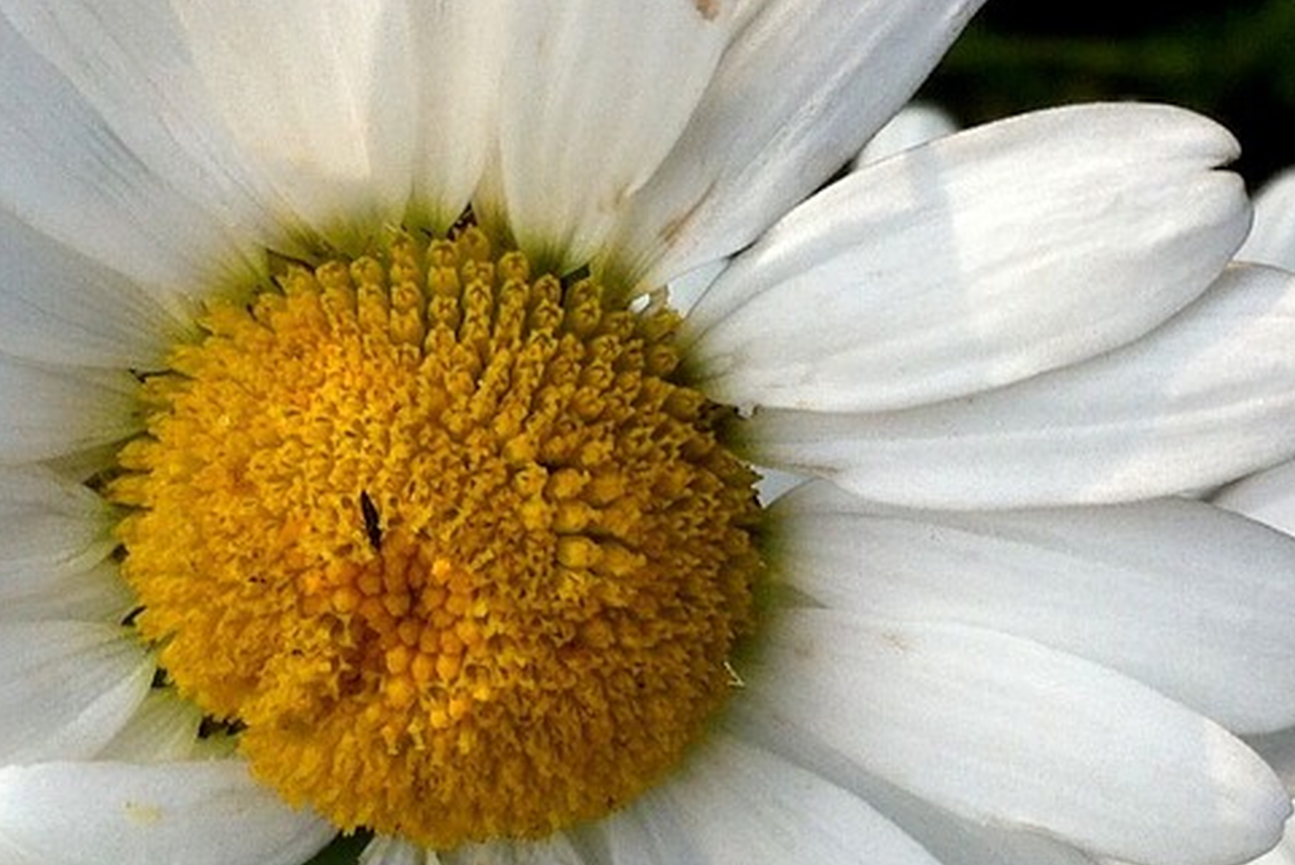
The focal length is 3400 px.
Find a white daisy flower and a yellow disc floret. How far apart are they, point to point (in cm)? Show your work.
White daisy flower: at (397, 467), depth ≈ 9.3 cm
Yellow disc floret: at (440, 537), depth ≈ 9.2 cm
Offset across the image ≈ 0.2 cm
Depth offset = 9.3 - 9.2 = 0.1 cm
Straight-line distance = sqrt(offset across the image^2 + depth offset^2) = sqrt(0.2^2 + 0.1^2) = 0.2 cm
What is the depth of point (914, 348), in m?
0.092
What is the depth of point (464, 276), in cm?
9.6
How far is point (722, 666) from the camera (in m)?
0.097
